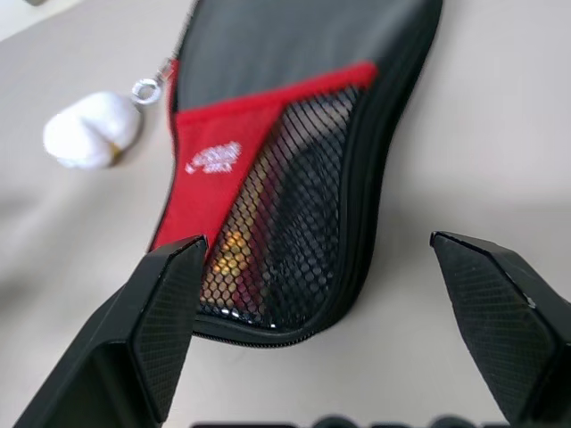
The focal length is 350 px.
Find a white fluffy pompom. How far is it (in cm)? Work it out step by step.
Position in the image: (95, 128)
Edge pixels: (61, 162), (123, 97)
Size in the image = √((123 - 61)² + (162 - 97)²) = 90 px
True size ≈ 6.3 cm
Depth = focal length · true size / size in the image = 350 · 6.3 / 90 = 24.5 cm
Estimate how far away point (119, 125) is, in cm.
24.8
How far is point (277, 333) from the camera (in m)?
0.144
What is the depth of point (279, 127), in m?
0.178
